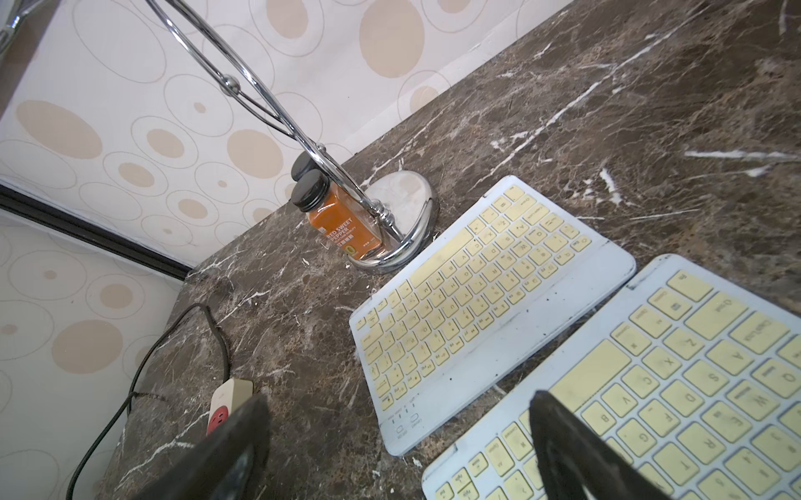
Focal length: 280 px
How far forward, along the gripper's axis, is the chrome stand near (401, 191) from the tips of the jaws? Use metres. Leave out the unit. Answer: 0.299
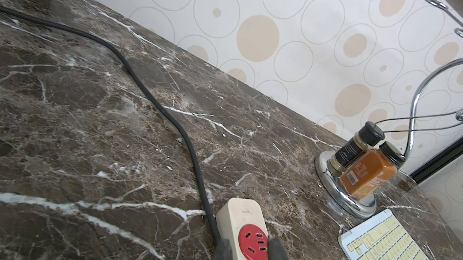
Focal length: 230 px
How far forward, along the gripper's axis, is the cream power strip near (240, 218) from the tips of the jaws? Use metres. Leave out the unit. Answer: 0.111
